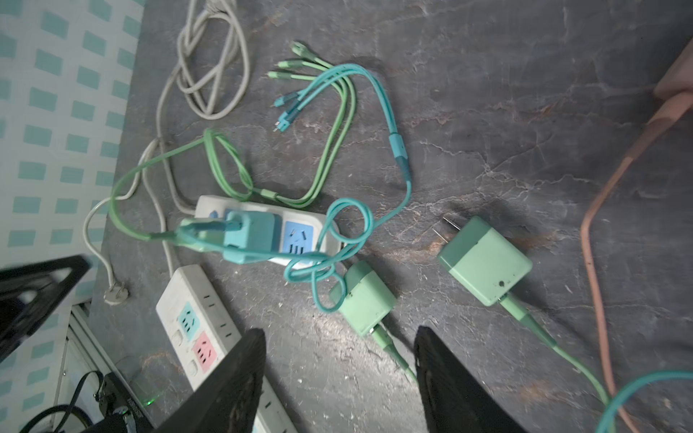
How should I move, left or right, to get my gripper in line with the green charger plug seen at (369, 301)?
The green charger plug seen at (369, 301)? right.
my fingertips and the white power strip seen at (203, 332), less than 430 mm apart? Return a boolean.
true
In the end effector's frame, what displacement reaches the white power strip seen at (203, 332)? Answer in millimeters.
The fingertips will meet the white power strip seen at (203, 332) after a gripper-frame move of 159 mm to the left, 165 mm down and 133 mm forward.
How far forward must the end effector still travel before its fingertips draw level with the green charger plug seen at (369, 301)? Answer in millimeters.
About 84 mm along the axis.
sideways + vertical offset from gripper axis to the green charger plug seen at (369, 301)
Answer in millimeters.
It's 26 mm to the right and 67 mm down.
